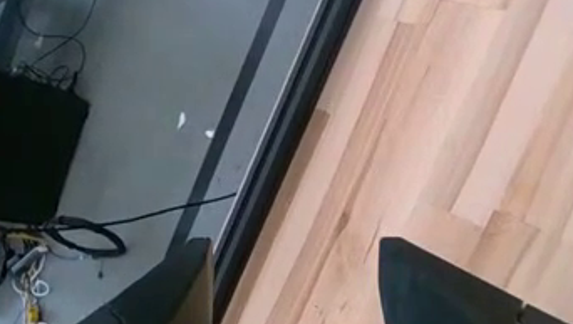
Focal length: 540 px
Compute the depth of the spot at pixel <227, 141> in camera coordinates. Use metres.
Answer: 1.765 metres
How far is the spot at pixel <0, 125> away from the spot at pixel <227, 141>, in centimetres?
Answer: 105.1 centimetres
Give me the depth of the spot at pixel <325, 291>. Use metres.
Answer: 0.378 metres
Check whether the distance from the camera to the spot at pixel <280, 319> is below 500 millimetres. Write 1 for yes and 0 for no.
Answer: 1
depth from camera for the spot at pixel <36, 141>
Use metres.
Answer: 2.255 metres
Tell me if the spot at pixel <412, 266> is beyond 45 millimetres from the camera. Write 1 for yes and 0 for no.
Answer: 1
